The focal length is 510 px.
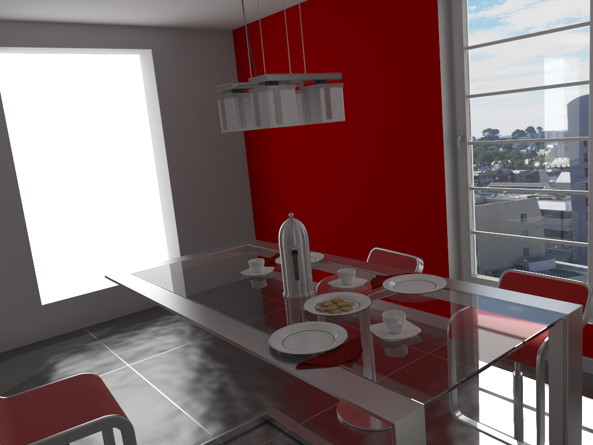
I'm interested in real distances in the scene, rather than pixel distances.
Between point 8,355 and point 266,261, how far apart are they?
298 cm

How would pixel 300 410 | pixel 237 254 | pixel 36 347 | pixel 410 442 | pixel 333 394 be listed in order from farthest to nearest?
pixel 36 347, pixel 300 410, pixel 237 254, pixel 333 394, pixel 410 442

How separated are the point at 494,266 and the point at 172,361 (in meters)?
2.37

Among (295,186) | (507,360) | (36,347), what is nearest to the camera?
(507,360)

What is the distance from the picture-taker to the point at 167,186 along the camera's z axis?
503 cm

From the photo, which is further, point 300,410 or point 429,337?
point 300,410

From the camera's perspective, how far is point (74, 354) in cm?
401

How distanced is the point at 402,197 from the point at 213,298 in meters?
2.38

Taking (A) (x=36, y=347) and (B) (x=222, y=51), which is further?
(B) (x=222, y=51)

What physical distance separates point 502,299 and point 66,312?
396 cm

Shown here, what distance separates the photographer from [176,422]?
2.91 meters

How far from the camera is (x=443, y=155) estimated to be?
353cm

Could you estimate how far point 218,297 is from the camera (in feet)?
6.03

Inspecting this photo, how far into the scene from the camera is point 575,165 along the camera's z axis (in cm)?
298

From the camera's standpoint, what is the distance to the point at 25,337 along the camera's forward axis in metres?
4.29

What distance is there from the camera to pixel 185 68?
4959 mm

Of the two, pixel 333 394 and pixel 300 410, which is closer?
pixel 333 394

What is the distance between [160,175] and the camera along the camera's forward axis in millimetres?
5113

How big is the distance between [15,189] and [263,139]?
2.26 m

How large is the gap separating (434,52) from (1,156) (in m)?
3.38

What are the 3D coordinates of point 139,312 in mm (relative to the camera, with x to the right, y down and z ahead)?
(-1483, 849, 4844)

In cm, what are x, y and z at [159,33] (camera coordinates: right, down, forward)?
(-127, -175, 477)

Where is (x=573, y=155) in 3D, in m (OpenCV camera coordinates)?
(1.61, -0.39, 2.98)
